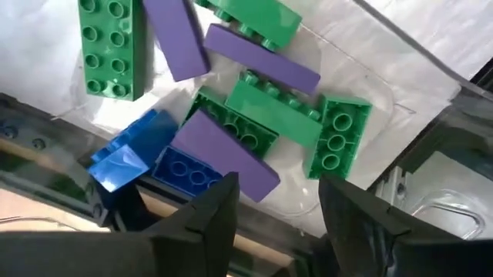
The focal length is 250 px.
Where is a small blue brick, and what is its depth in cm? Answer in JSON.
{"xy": [125, 158], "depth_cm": 14.6}
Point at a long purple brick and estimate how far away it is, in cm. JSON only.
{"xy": [170, 14], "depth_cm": 14.9}
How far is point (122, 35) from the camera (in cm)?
15.2
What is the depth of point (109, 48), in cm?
15.6
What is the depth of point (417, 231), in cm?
5.8
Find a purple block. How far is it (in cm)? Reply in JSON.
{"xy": [202, 139], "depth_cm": 16.7}
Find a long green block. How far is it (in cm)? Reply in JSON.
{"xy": [112, 18], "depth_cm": 14.9}
